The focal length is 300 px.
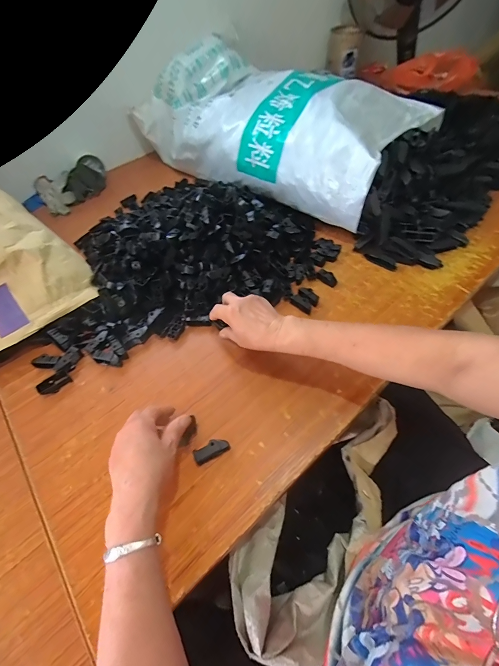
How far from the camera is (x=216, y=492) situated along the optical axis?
39.6cm

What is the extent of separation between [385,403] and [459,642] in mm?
312

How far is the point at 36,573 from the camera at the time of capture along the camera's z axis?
0.36 m

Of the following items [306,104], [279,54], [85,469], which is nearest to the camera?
[85,469]

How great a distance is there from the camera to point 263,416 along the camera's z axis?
0.45 meters

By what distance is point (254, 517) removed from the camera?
0.38 metres

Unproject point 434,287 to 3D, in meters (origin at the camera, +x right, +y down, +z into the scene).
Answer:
(0.351, -0.087, 0.564)

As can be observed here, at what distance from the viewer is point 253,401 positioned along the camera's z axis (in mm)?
460

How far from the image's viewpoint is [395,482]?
0.48 metres

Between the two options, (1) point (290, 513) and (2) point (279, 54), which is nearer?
(1) point (290, 513)

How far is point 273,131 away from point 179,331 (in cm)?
46.9

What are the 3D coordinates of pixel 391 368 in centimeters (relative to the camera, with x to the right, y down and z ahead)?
(17.7, 4.5, 37.0)

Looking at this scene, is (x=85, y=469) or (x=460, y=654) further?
(x=85, y=469)

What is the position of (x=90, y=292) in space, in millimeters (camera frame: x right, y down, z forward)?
(-308, -79, 573)

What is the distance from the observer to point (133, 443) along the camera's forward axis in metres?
0.34

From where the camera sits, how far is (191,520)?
380mm

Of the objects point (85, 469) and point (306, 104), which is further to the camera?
point (306, 104)

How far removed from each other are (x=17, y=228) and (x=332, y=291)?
0.61 metres

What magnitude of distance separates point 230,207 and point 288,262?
0.16 meters

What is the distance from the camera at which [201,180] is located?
83.4cm

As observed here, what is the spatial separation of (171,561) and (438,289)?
23.97 inches

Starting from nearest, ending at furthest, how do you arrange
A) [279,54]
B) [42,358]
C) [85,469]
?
[85,469]
[42,358]
[279,54]

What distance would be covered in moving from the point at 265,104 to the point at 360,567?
854mm
